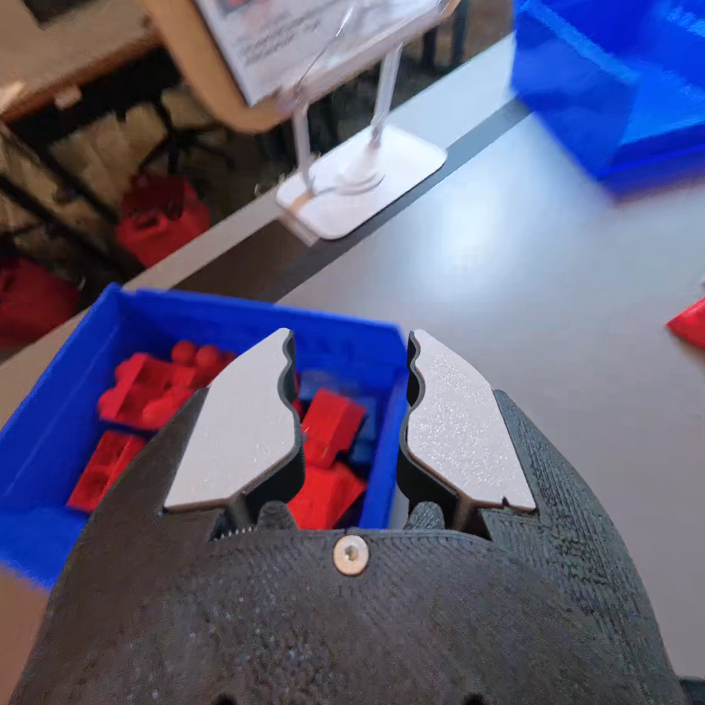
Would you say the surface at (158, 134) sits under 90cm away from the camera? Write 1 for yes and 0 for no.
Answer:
0
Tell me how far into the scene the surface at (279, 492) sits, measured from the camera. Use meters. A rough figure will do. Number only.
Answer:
0.07
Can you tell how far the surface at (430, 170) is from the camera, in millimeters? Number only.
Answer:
425
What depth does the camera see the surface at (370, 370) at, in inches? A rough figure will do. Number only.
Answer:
11
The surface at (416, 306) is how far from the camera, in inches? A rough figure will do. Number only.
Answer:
13
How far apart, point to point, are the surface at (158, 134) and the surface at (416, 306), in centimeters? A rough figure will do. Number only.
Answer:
299
